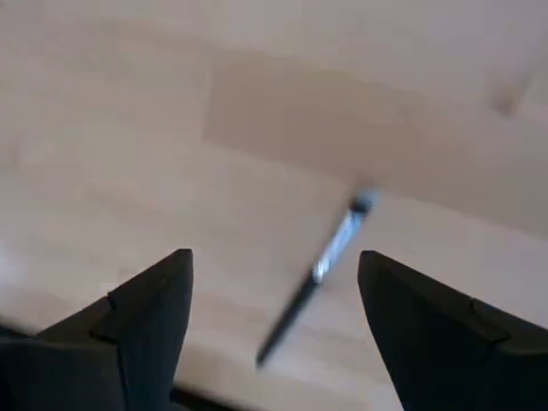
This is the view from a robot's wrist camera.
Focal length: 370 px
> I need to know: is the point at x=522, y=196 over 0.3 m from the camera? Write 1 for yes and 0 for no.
0
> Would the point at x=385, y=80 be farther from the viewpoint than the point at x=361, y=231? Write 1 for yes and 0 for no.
0
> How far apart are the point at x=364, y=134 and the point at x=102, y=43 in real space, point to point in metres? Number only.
0.135
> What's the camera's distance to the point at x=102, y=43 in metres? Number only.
0.176
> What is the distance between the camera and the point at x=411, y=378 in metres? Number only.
0.082
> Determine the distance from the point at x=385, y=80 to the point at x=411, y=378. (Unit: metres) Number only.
0.125
